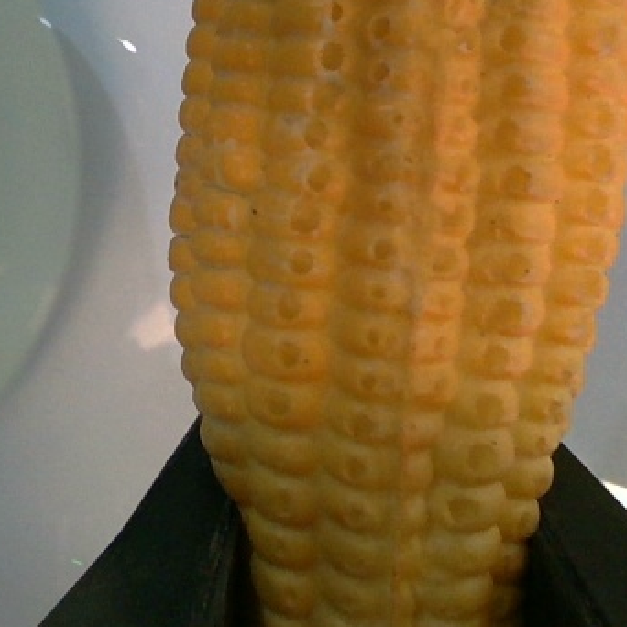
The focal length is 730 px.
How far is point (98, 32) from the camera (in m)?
0.336
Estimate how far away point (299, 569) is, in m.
0.068
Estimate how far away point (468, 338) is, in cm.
6.5
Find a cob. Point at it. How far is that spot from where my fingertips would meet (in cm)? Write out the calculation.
Where the fingertips would meet: at (357, 379), depth ≈ 10.0 cm
Cob: at (418, 10), depth ≈ 6.3 cm
Ahead = object depth - fingertip depth = 6.3 - 10.0 = -3.7 cm
Right of the fingertips ≈ 0.2 cm
Down from the fingertips ≈ -4.0 cm
Distance = sqrt(ahead^2 + right^2 + down^2) = sqrt((-3.7)^2 + 0.2^2 + (-4.0)^2) = 5.5 cm
